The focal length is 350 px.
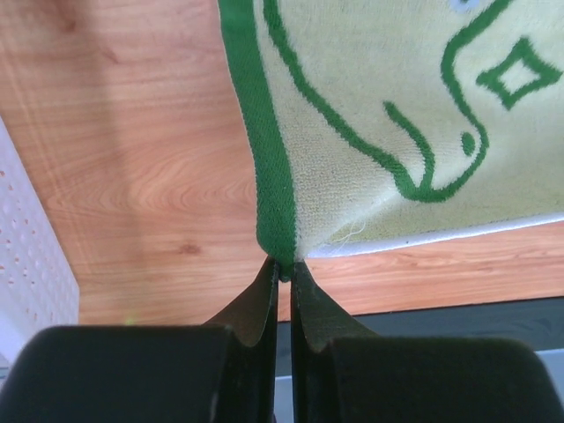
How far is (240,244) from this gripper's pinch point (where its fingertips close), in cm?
11.9

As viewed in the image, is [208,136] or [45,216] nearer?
[208,136]

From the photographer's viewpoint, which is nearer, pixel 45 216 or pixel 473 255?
pixel 45 216

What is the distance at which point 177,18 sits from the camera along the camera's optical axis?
0.509ft

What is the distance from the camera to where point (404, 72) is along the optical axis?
173 millimetres

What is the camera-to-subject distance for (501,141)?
19.3cm

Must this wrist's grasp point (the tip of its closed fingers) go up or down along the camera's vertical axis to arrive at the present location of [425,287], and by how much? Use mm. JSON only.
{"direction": "down", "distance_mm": 49}

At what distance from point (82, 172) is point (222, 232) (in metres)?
0.097

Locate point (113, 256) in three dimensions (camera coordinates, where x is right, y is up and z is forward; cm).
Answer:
(-13.3, -3.2, 25.9)

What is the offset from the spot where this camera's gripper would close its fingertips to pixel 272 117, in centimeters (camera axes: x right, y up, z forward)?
(-0.6, 6.8, 1.9)

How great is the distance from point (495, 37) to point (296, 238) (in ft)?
0.473

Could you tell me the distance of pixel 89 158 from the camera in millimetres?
200

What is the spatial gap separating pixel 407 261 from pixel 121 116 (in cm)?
23.9

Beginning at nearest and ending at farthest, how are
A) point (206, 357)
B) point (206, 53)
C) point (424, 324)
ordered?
1. point (206, 357)
2. point (206, 53)
3. point (424, 324)

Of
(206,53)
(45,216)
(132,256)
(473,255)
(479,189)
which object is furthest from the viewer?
(473,255)

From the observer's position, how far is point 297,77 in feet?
0.537

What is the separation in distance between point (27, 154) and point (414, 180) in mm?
218

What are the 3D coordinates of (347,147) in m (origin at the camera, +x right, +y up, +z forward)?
(0.030, 0.034, 0.176)

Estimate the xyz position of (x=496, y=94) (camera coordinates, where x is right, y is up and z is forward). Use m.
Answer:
(0.114, 0.065, 0.186)

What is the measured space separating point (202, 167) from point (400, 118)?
11.8 centimetres

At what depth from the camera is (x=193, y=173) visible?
8.42 inches

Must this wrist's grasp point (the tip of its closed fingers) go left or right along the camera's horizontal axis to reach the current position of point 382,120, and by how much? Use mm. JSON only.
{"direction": "right", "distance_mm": 50}

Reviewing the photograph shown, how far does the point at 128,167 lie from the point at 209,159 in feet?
0.163

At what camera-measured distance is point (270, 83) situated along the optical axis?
0.534ft

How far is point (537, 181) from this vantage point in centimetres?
20.0

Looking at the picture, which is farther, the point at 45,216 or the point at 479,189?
the point at 45,216

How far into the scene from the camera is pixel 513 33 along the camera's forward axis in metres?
0.169
